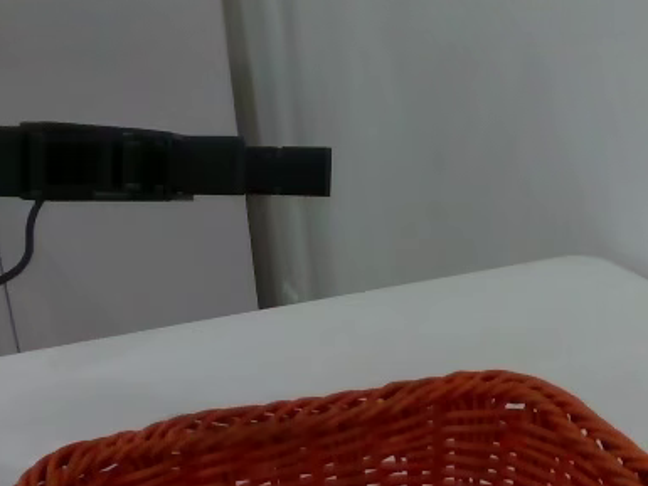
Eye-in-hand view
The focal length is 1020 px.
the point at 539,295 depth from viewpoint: 76 centimetres
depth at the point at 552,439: 40 centimetres
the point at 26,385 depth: 70 centimetres
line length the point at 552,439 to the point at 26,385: 42 centimetres
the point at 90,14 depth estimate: 138 centimetres
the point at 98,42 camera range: 139 centimetres
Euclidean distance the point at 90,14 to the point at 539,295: 85 centimetres
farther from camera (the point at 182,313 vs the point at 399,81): the point at 182,313
